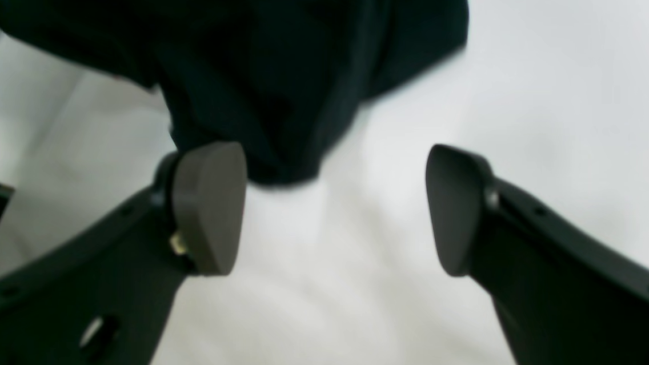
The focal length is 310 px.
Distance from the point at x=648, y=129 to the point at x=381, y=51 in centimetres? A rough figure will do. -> 17 centimeters
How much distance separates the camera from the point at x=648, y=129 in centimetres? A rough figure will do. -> 15 centimeters
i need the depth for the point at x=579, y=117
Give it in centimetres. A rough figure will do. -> 17 centimeters
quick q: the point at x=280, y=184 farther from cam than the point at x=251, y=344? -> yes
